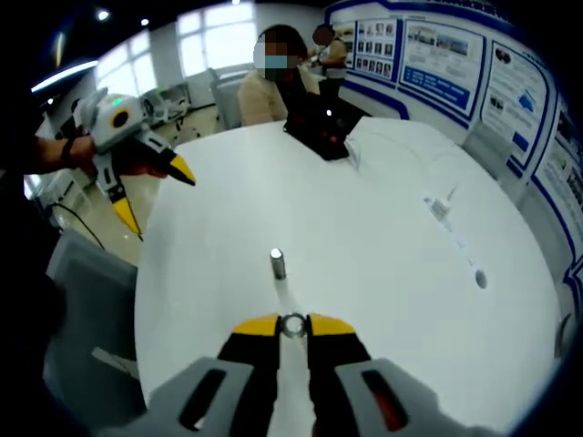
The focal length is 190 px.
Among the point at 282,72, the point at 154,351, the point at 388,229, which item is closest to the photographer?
the point at 154,351

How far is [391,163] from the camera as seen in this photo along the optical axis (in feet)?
1.420

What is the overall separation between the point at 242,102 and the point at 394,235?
78.4 centimetres

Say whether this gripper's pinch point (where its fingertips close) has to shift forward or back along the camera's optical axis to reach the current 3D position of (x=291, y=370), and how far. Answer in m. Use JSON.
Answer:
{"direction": "forward", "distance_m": 0.047}

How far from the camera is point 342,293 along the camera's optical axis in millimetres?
234

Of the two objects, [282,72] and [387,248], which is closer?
[387,248]

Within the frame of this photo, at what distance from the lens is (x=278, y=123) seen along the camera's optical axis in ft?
1.918

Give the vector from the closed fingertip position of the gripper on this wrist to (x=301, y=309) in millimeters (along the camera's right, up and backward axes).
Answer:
(4, -42, -96)

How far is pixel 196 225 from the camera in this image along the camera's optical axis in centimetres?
30.8

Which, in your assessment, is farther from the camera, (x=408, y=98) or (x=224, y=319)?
(x=408, y=98)

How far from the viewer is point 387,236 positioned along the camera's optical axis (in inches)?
11.42

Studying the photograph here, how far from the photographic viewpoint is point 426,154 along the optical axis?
0.490 metres

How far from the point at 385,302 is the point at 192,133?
313.9 centimetres

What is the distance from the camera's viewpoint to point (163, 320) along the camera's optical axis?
7.81 inches

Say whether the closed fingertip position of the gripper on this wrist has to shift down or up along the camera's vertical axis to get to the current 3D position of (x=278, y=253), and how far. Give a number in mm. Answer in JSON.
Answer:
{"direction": "up", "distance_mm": 31}

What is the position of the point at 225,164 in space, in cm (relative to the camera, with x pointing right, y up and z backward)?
(-16.7, 14.8, -42.6)

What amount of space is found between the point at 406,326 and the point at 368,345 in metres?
0.061

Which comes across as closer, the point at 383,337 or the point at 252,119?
the point at 383,337

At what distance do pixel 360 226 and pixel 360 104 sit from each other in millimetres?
3386

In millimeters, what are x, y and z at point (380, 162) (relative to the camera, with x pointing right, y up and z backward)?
(216, 159, -431)

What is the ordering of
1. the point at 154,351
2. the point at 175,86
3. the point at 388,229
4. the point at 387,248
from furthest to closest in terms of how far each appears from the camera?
the point at 175,86, the point at 388,229, the point at 387,248, the point at 154,351

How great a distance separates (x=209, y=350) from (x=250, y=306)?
83mm

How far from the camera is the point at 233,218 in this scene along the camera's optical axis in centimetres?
31.7

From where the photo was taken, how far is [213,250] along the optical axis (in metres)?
0.275

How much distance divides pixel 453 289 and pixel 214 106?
480.4cm

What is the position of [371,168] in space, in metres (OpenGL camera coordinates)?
(0.180, 0.133, -0.412)

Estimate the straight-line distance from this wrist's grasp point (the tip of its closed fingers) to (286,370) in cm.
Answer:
11.4
